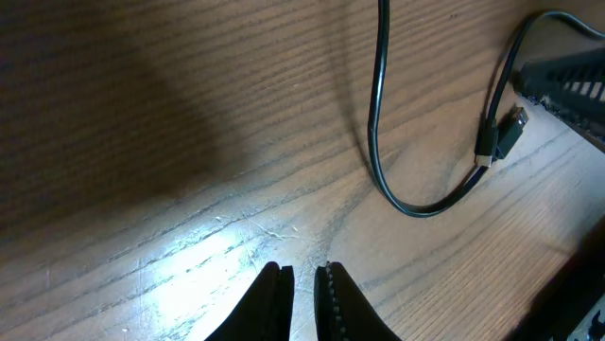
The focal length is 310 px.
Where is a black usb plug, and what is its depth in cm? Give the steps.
Position in the image: (513, 123)
Opposite edges: (499, 126), (518, 139)
Size in the image = √((518 - 499)² + (139 - 126)²) = 23 px
Actual size ≈ 1.7 cm
Depth = focal length × actual size / size in the image = 310 × 1.7 / 23 = 22.9 cm
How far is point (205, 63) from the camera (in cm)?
12.5
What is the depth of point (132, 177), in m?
0.118
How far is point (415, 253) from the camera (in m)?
0.194
